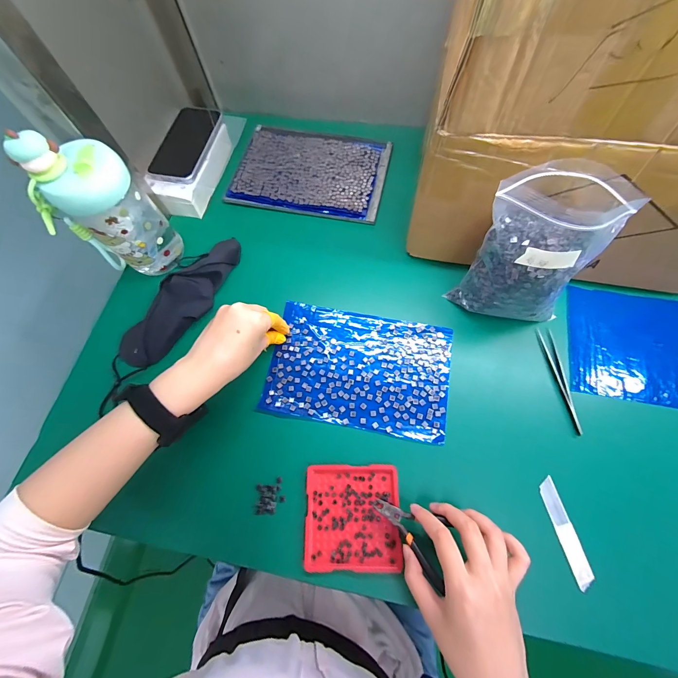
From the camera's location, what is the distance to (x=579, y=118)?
271 mm

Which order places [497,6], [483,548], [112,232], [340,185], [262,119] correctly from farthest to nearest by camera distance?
[262,119] > [340,185] > [112,232] > [483,548] > [497,6]

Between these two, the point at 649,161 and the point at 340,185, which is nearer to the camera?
the point at 649,161

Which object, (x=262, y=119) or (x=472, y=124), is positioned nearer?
(x=472, y=124)

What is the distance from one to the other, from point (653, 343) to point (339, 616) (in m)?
0.538

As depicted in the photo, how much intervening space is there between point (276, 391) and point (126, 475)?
170 mm

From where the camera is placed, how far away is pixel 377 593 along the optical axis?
0.326 meters

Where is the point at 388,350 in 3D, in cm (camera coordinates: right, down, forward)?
(6.6, 1.5, 41.6)

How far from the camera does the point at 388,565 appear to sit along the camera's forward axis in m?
0.329

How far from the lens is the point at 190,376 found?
31.9 cm

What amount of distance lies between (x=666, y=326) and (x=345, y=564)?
50.7cm

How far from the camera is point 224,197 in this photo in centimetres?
52.3

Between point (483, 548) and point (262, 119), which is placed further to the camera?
point (262, 119)

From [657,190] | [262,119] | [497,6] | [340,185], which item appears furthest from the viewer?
[262,119]

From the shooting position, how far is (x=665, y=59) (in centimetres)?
23.2

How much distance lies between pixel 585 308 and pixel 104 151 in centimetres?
62.2

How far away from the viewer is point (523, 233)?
31.9 centimetres

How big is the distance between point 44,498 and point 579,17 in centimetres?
54.6

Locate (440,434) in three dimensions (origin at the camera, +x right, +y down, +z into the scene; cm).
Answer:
(12.0, 11.2, 37.2)

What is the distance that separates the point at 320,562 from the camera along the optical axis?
332 mm

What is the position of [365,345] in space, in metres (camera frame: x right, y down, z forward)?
(0.035, 0.008, 0.421)

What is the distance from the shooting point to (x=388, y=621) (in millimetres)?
445

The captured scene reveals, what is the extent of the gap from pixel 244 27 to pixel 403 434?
2.211 ft
